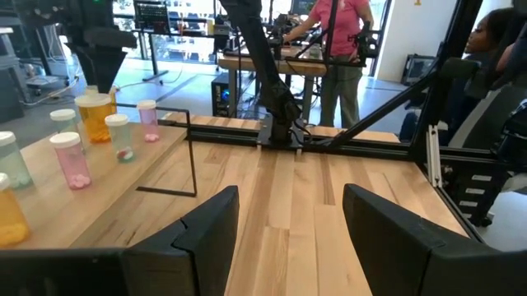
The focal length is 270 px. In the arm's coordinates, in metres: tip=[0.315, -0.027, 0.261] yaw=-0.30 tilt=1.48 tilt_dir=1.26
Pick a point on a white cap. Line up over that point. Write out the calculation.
White cap: pixel (64, 140)
Spot straight below the gripper: below the picture
Error right in the picture ≈ -0.220 m
Error up in the picture ≈ 0.167 m
Picture right, in the arm's axes = (cos(yaw), sin(yaw)) = (cos(-0.30), sin(-0.30)) = (0.955, -0.296)
Picture up, in the arm's axes = (-sin(yaw), cos(yaw)) = (0.296, 0.955)
Move = error right × picture right + error up × picture up = -0.220 × (0.955, -0.296) + 0.167 × (0.296, 0.955) = (-0.161, 0.225) m
Target = tip + move = (0.315, -0.027) + (-0.161, 0.225) = (0.154, 0.198) m
Length of the move = √((-0.161)² + 0.225²) = 0.277 m
Lined up before the move (within 0.02 m)? 0.277 ≥ 0.02, so no
